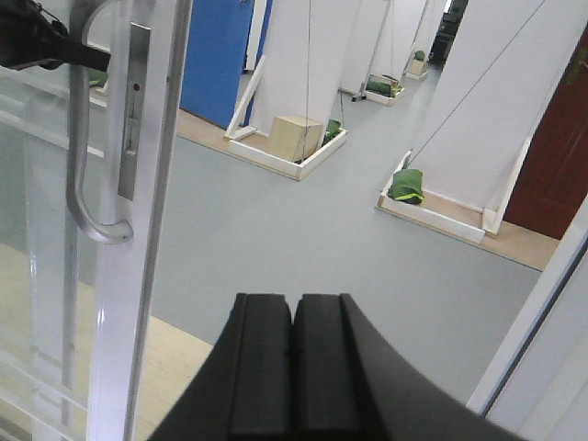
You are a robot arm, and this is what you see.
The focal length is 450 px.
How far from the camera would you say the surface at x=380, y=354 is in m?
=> 0.09m
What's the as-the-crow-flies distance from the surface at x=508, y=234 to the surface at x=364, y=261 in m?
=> 1.14m
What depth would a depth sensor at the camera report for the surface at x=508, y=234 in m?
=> 2.74m
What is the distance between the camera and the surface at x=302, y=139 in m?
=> 2.77m
